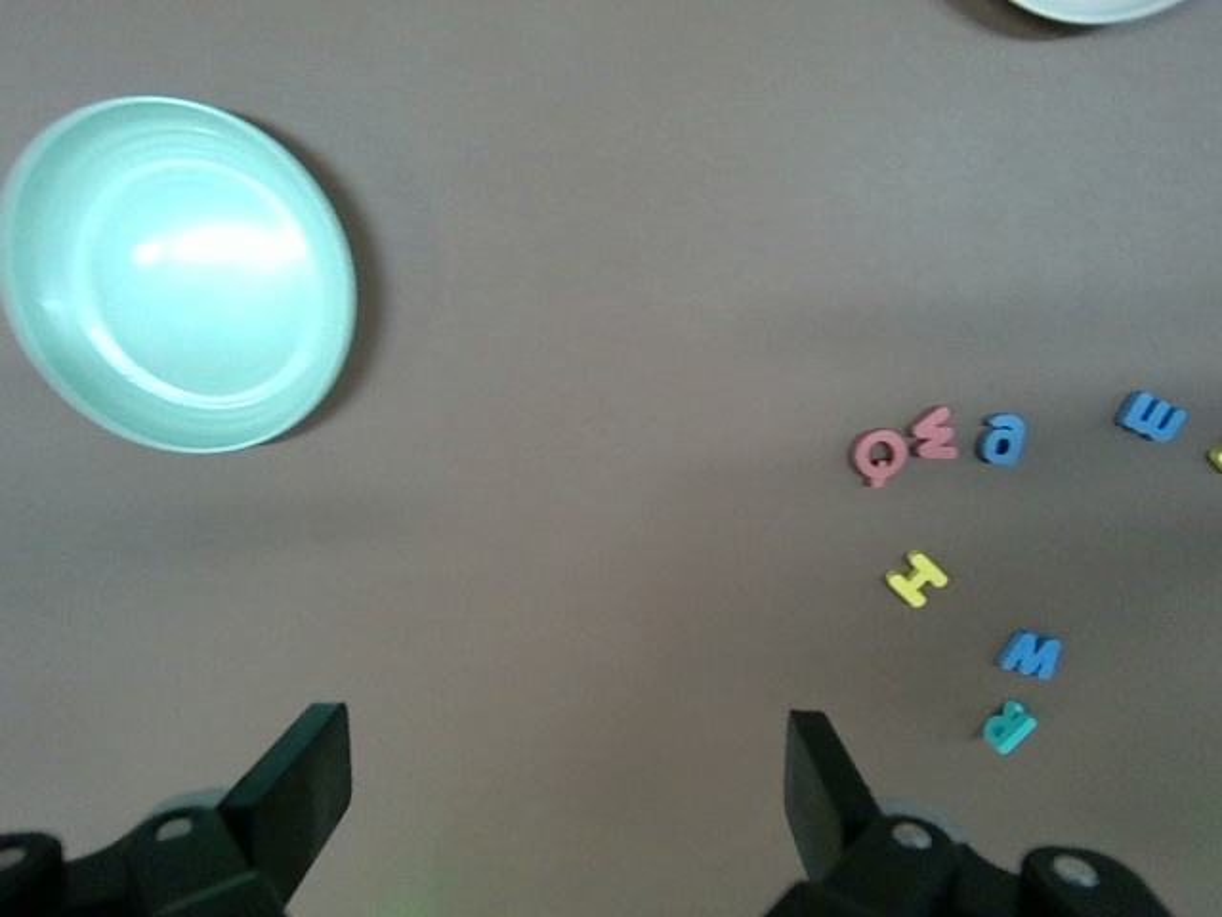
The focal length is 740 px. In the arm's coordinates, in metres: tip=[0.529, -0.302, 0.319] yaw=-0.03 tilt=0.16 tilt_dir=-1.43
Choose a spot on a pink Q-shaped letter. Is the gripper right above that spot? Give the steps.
Pink Q-shaped letter: pixel (871, 467)
Where the gripper would land: (586, 442)
Offset right in the picture ≈ 0.185 m
Offset up in the picture ≈ -0.020 m
Picture right, in the arm's axes = (cos(yaw), sin(yaw)) = (cos(-0.03), sin(-0.03)) = (1.000, -0.030)
Picture up, in the arm's axes = (-sin(yaw), cos(yaw)) = (0.030, 1.000)
Move = offset right · picture right + offset up · picture up = 0.185 · (1.000, -0.030) + (-0.020) · (0.030, 1.000) = (0.184, -0.026) m
New position = tip + move = (0.529, -0.302) + (0.184, -0.026) = (0.713, -0.328) m
Length of the move = √(0.184² + (-0.026)²) = 0.186 m
Lined up (within 0.02 m)? 0.186 ≥ 0.02, so no
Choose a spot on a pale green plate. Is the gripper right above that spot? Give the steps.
Pale green plate: pixel (180, 281)
Where the gripper would land: (586, 442)
Offset right in the picture ≈ -0.240 m
Offset up in the picture ≈ 0.108 m
Picture right, in the arm's axes = (cos(yaw), sin(yaw)) = (cos(-0.03), sin(-0.03)) = (1.000, -0.030)
Picture up, in the arm's axes = (-sin(yaw), cos(yaw)) = (0.030, 1.000)
Move = offset right · picture right + offset up · picture up = -0.240 · (1.000, -0.030) + 0.108 · (0.030, 1.000) = (-0.237, 0.115) m
New position = tip + move = (0.529, -0.302) + (-0.237, 0.115) = (0.292, -0.187) m
Length of the move = √((-0.237)² + 0.115²) = 0.263 m
Lined up (within 0.02 m)? 0.263 ≥ 0.02, so no
